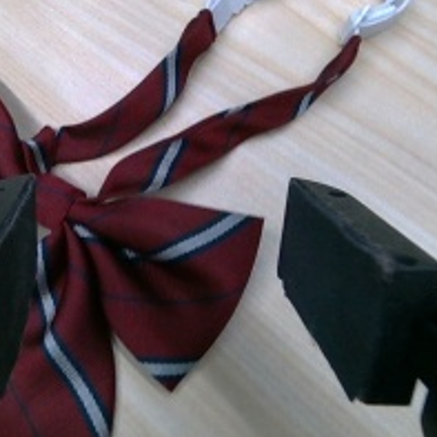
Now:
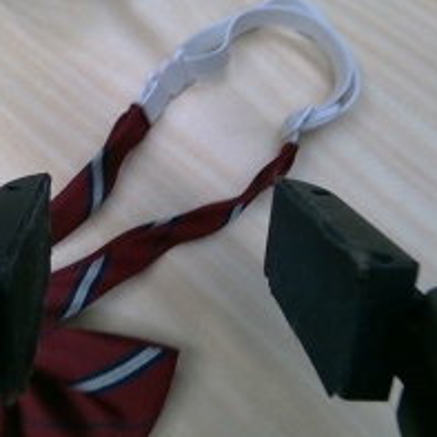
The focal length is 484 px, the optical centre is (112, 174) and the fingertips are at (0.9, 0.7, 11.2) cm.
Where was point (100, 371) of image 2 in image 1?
[187, 235]
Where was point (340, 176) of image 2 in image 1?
[399, 76]
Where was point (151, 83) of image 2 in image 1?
out of view
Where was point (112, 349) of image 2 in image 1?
[197, 216]
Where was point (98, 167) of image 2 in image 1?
[172, 64]
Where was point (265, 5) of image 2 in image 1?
out of view
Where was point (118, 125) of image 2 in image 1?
[190, 27]
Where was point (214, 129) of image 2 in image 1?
[275, 43]
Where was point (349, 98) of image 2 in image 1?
[402, 1]
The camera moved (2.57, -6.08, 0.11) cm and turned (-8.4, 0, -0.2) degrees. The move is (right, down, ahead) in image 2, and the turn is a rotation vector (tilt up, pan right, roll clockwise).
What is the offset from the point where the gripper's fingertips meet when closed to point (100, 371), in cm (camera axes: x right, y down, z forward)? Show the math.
In image 1: (187, 235)
Lens distortion: small
With the camera's turn undone = (187, 235) rotated by (8.4, 0, 0.2) degrees = (186, 164)
Shift in y = 164 − 371 = -207 px
Pixels from centre = 164 − 174 = -10 px
Depth = (focal length × move down − pixels from centre × move ahead) / shift = (484 × (-6.08) − (-10) × 0.11) / (-207) = (-2942.72 − (-1.1)) / (-207) = -2941.62 / (-207) = 14.2 cm
Right of the camera = (x − centre x) × depth / focal length = (100 − 112) × 14.2 / 484 = -0.4 cm
Down from the camera = (y − centre y) × depth / focal length = (371 − 174) × 14.2 / 484 = 5.8 cm
From the fingertips = (right, down, depth) − fingertips = (-0.4, 5.8, 14.2) − (0.9, 0.7, 11.2) = (-1.3, 5.1, 3.0) cm
Between the fingers? no
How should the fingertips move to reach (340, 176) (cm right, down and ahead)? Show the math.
In image 1: (399, 76)
Lens distortion: small
With the camera's turn undone = (399, 76) rotated by (8.4, 0, 0.2) degrees = (411, 0)
Shift in y = 0 − 176 = -176 px
Pixels from centre = 0 − 174 = -174 px
Depth = (focal length × move down − pixels from centre × move ahead) / shift = (484 × (-6.08) − (-174) × 0.11) / (-176) = (-2942.72 − (-19.14)) / (-176) = -2923.58 / (-176) = 16.6 cm
Right of the camera = (x − centre x) × depth / focal length = (340 − 112) × 16.6 / 484 = 7.8 cm
Down from the camera = (y − centre y) × depth / focal length = (176 − 174) × 16.6 / 484 = 0.1 cm
From the fingertips = (right, down, depth) − fingertips = (7.8, 0.1, 16.6) − (0.9, 0.7, 11.2) = (6.9, -0.6, 5.4) cm
Between the fingers? no
